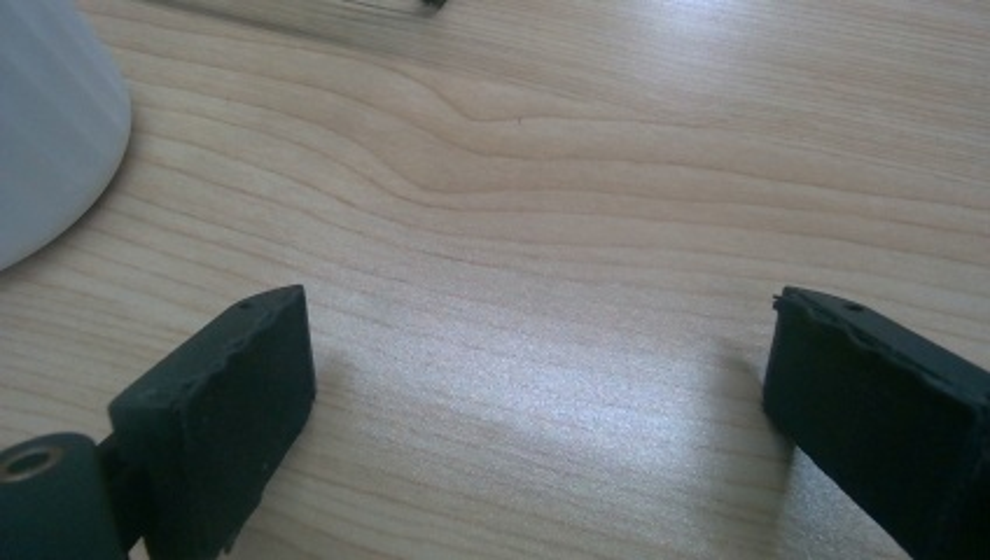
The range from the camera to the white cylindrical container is 10.4 cm.
